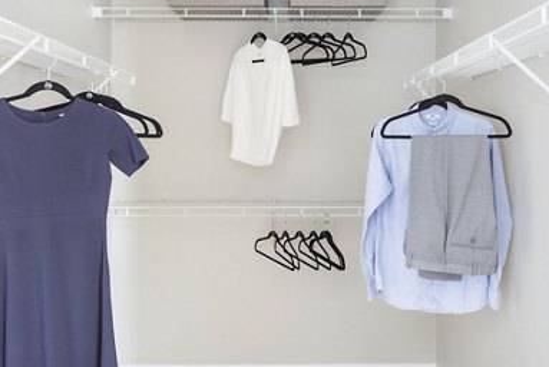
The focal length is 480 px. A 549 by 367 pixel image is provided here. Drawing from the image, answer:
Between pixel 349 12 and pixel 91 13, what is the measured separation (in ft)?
4.39

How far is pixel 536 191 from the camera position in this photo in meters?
1.67

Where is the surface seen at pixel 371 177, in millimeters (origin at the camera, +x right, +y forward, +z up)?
(383, 1923, 28)

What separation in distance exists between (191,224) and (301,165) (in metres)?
0.71

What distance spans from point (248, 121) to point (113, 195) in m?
0.90

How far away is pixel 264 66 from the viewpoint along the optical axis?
2464 mm

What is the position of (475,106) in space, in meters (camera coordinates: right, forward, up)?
(0.91, 2.20, 0.35)

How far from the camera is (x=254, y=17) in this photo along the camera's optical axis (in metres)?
2.57

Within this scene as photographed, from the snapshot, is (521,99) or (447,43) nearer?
(521,99)

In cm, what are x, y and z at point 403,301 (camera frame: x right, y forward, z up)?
(51, 197, -46)

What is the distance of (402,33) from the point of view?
270 centimetres

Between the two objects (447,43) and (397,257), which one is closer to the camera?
(397,257)

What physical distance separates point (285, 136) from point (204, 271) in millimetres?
894

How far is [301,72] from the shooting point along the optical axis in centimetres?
270

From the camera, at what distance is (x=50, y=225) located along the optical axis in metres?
1.52

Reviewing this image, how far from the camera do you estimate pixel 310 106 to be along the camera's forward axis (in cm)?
272

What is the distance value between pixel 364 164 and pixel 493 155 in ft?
3.32

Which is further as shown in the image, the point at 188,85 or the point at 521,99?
the point at 188,85

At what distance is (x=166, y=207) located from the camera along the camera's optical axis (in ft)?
8.30

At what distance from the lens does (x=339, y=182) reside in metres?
2.76

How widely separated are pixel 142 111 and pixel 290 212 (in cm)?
101
